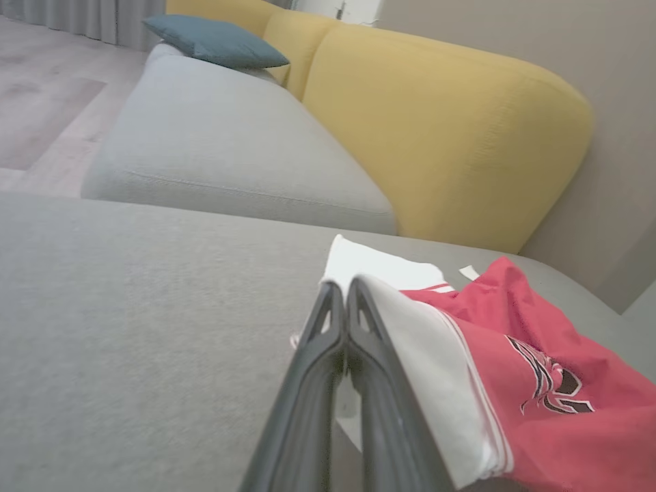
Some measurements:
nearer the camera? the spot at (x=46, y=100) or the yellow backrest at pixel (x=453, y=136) yellow backrest at pixel (x=453, y=136)
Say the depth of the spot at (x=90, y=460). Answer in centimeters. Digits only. 15.5
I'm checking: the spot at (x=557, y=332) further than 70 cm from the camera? No
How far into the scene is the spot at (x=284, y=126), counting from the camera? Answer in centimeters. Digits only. 85.5
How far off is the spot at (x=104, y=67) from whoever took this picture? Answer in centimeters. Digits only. 219.3
